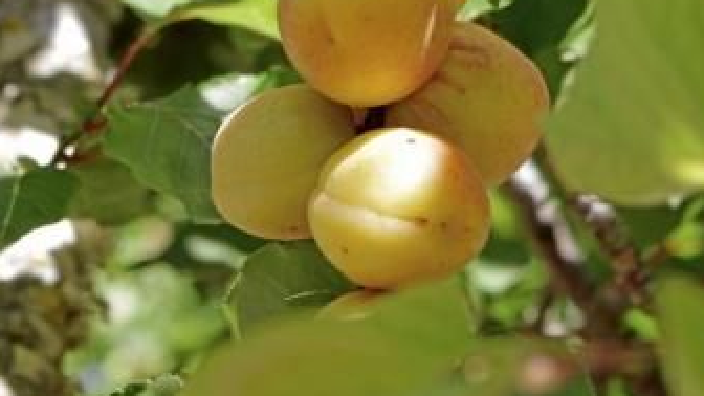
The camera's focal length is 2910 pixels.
Find the true width of the apricot at [399, 208]. About 3.9 centimetres, judging by the image.
How far does the camera sit from the apricot at [399, 208]? Depth: 63.1 centimetres.
